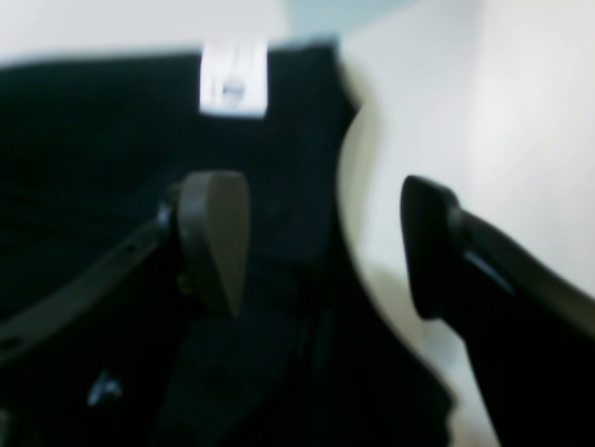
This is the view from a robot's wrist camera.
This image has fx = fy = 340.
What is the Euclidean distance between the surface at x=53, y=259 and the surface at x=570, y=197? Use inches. 10.9 inches
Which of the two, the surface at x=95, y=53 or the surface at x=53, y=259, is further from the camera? the surface at x=95, y=53
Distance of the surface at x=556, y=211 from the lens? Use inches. 7.3 inches
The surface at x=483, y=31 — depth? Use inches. 8.6 inches
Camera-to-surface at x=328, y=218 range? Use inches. 6.3 inches
